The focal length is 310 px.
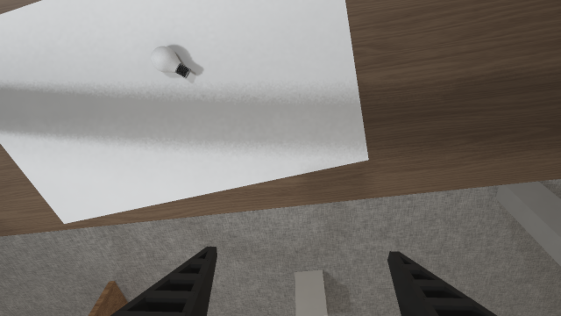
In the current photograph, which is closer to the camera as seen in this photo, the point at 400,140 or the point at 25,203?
the point at 400,140

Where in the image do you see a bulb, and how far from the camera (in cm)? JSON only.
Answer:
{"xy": [168, 61], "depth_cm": 30.8}

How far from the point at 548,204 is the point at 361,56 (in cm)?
141.5

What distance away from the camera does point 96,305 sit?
1729 mm

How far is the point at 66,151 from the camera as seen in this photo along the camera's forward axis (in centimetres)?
38.9

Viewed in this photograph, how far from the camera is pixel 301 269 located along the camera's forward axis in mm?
1781

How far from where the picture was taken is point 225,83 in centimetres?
34.1

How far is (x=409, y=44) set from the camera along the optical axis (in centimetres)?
31.6

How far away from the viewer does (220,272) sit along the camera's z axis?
5.938ft

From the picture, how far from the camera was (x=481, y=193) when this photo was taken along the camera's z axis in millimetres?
1486

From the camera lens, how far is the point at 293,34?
31.4cm

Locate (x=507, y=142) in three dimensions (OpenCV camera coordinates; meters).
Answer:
(0.271, -0.018, 0.368)

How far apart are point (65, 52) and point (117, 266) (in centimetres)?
180.8

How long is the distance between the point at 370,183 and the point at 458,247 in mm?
1581

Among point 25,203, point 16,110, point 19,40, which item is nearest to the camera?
point 19,40

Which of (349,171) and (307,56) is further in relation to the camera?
(349,171)

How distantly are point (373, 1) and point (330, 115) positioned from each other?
122 mm

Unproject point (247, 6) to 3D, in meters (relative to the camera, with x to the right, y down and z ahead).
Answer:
(-0.032, -0.149, 0.302)
